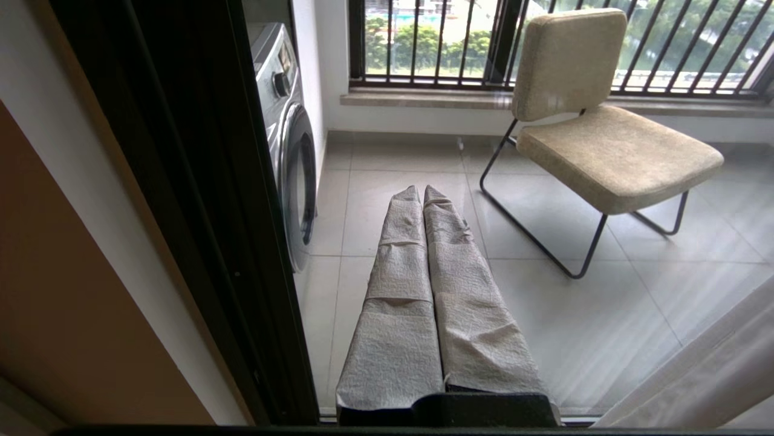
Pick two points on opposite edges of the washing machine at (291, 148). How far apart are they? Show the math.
Physical size ≈ 61.4 cm
Opposite edges: (268, 23), (310, 243)
Size in the image = √((310 − 268)² + (243 − 23)²) = 224 px
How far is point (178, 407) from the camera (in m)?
0.61
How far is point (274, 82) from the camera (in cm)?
89.2
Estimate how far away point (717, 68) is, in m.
1.96
